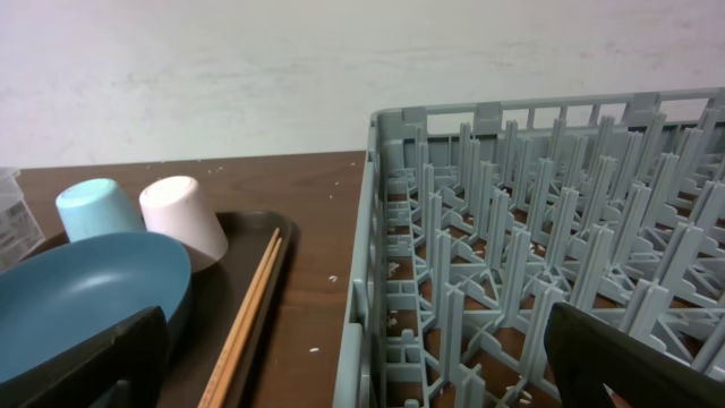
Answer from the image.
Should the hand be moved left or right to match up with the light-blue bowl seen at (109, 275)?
left
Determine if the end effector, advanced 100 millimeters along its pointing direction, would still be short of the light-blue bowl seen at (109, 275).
yes
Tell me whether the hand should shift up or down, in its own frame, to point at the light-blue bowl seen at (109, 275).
down
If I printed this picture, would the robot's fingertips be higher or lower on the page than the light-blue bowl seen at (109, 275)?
lower
